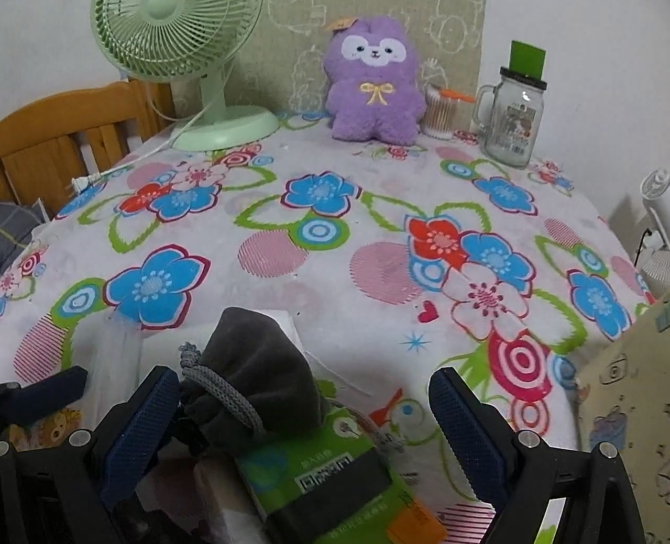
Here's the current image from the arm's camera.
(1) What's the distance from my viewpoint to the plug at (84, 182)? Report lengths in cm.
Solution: About 32.2 cm
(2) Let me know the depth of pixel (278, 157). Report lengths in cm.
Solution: About 37.1 cm
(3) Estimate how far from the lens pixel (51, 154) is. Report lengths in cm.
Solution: About 53.3 cm
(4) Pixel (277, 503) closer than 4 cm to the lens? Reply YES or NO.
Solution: NO
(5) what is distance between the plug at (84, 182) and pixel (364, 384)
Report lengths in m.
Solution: About 0.421 m
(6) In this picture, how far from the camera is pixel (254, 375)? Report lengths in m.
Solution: About 0.109 m
